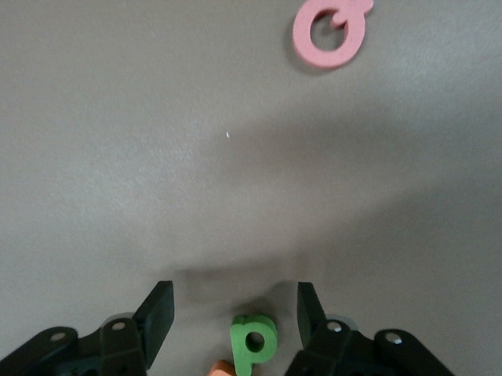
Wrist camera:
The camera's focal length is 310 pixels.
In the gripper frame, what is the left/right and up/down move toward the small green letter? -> Right: 0.8 cm, then down: 2.3 cm.
